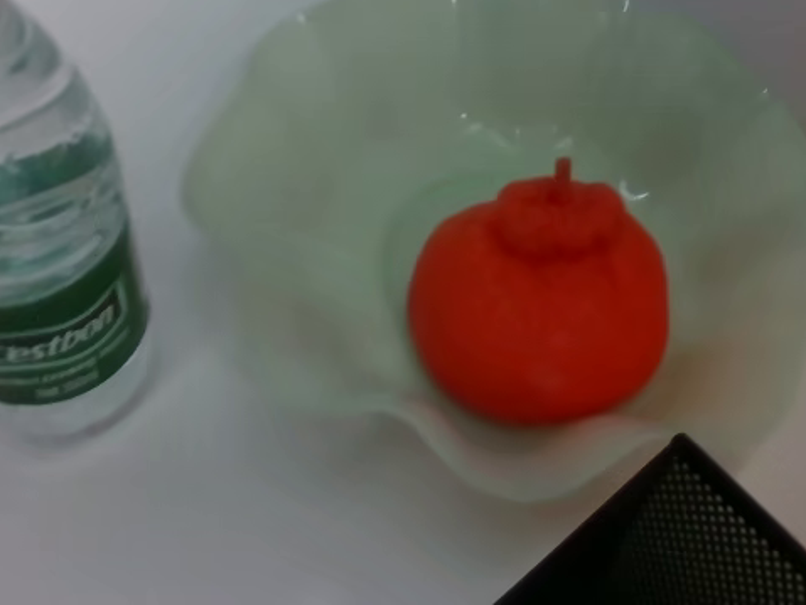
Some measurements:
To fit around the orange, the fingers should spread 8.8 cm.
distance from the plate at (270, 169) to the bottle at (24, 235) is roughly 11.4 cm
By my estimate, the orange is 31.1 cm from the camera.
